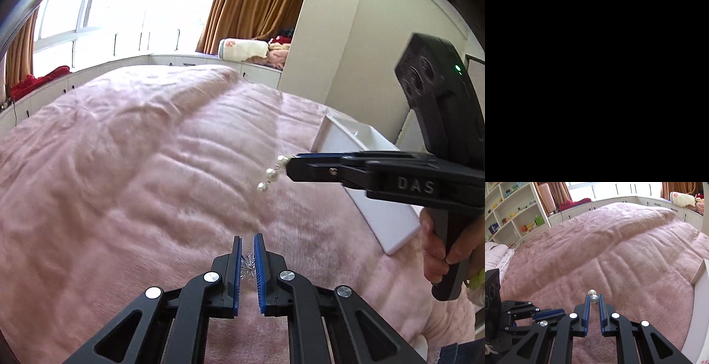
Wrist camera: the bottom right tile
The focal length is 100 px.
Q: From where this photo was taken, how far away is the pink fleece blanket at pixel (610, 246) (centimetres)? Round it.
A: 33 cm
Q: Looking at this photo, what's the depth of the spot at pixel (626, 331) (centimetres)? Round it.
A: 6 cm
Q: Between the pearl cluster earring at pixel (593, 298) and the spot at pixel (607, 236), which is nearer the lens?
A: the pearl cluster earring at pixel (593, 298)
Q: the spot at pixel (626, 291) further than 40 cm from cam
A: no
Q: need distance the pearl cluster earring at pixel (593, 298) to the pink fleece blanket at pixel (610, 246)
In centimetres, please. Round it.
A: 25 cm
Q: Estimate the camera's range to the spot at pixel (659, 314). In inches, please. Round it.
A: 6 in
